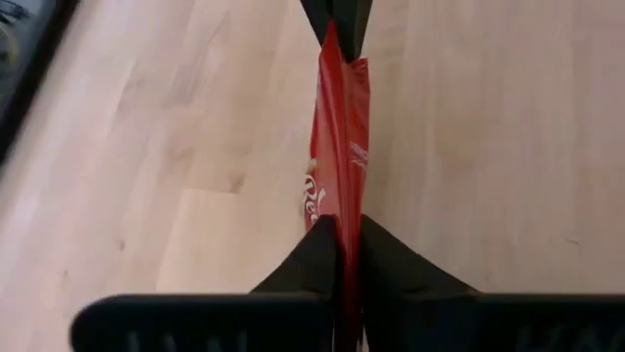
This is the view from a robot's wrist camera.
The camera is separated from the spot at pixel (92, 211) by 0.251 metres.
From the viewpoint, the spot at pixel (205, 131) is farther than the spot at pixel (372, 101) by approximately 0.034 metres.
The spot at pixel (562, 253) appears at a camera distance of 0.151 metres.
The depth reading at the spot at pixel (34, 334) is 0.230 metres.
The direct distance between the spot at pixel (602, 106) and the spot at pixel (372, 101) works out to 0.122 metres.
